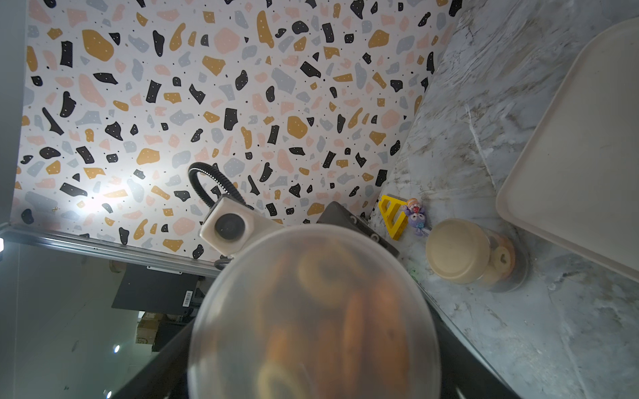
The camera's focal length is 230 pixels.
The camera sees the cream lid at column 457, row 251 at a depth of 31 centimeters.
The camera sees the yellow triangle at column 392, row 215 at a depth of 60 centimeters.
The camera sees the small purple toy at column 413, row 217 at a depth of 51 centimeters.
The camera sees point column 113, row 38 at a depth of 52 centimeters.
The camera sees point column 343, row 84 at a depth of 65 centimeters.
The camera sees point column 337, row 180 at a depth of 74 centimeters.
